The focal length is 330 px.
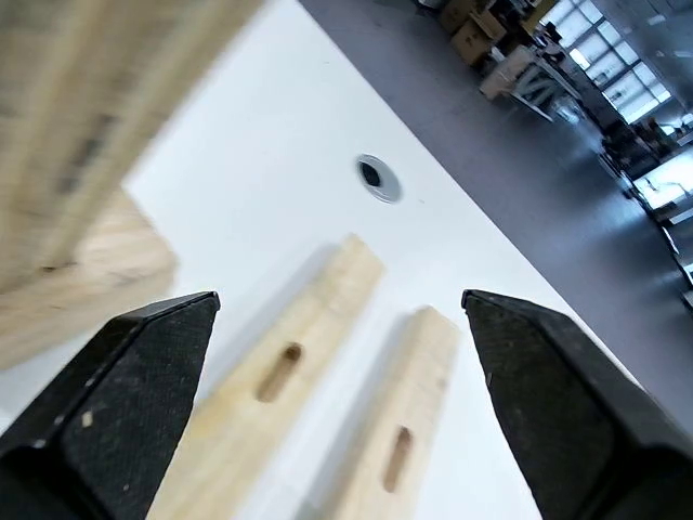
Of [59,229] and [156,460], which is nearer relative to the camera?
[156,460]

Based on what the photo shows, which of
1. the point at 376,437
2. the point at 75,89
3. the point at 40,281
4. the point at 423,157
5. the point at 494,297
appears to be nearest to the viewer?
the point at 75,89

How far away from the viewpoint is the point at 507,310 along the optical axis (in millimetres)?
77

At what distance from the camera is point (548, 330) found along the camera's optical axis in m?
0.066

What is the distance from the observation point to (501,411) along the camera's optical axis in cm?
7.8

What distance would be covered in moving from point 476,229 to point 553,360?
1.143 ft

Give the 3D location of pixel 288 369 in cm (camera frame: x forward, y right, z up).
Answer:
(15.2, -2.6, -4.2)

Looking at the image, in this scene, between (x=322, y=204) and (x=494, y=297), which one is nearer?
(x=494, y=297)

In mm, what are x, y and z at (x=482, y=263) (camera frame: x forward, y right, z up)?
(350, 147, 17)

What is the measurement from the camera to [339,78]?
0.363m

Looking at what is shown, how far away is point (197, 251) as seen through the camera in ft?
0.571

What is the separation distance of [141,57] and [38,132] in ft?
0.094

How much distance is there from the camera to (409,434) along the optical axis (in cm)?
16.9

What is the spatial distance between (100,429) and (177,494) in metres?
0.073

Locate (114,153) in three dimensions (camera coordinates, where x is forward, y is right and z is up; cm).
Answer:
(8.3, -5.8, 3.2)

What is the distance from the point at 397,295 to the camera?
249mm

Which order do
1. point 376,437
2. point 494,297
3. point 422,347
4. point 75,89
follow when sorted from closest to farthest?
point 75,89 → point 494,297 → point 376,437 → point 422,347

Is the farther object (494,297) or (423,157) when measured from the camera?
(423,157)

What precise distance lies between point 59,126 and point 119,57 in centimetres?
2.2

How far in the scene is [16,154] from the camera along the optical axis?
7.0 centimetres

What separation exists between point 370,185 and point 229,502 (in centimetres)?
25.6

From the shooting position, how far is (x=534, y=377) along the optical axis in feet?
0.218
